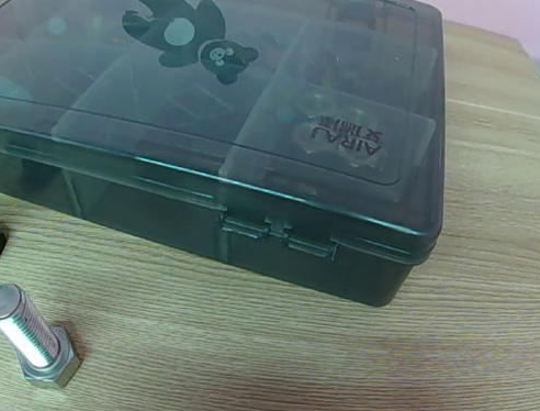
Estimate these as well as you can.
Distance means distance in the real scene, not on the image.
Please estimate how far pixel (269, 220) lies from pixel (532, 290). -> 14.5 centimetres
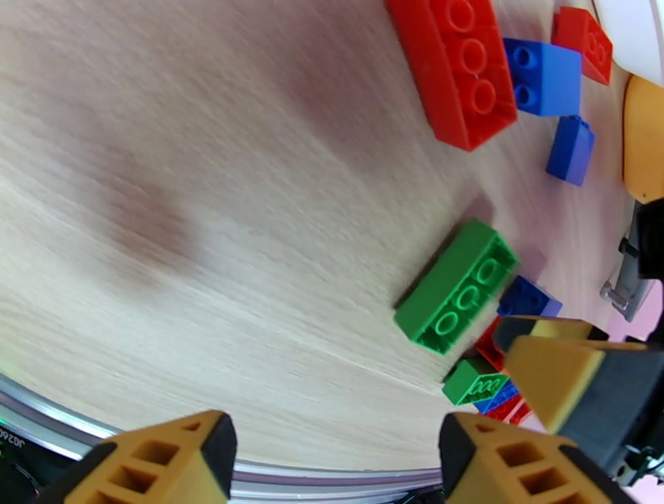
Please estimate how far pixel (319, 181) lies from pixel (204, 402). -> 11.5 centimetres
